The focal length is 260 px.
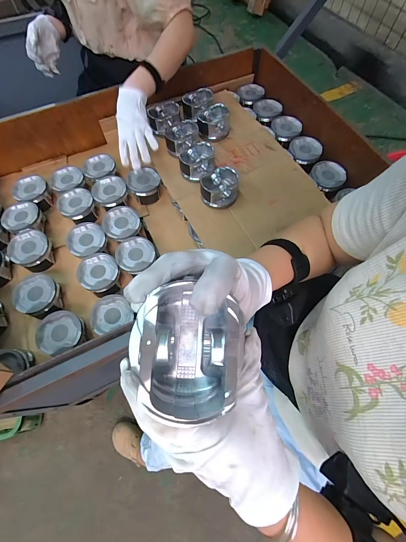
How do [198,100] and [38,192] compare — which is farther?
[198,100]

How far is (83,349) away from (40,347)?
156mm

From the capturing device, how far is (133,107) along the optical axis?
631 mm

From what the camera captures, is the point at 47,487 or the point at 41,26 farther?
the point at 47,487

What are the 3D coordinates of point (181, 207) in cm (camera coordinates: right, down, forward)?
(-5.5, -16.1, 66.4)

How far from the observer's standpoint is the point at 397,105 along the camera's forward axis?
6.149 ft

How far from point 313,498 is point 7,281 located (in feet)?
2.387

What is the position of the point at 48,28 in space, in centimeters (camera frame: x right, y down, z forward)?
(-41.8, -65.4, 70.5)

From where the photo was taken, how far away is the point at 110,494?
35.87 inches

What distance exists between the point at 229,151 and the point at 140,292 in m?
0.681

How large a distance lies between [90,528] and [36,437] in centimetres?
34.8

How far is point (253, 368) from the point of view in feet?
0.705

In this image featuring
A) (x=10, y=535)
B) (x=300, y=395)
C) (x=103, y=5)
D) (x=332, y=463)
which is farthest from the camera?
(x=10, y=535)

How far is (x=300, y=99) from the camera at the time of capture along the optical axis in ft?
2.629

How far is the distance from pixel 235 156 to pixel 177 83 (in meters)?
0.322

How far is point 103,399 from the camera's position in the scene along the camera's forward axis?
100.4cm

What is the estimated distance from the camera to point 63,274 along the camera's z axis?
0.660 m

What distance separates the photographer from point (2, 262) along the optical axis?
2.050ft

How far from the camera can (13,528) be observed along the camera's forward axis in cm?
85.7

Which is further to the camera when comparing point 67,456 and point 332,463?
point 67,456

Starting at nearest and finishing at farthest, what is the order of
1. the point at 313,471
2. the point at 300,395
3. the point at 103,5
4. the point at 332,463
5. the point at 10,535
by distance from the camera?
the point at 332,463, the point at 300,395, the point at 313,471, the point at 103,5, the point at 10,535

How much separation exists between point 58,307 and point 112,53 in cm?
76.5

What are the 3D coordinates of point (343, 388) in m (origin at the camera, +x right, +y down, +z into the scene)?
(0.139, 0.116, 0.258)
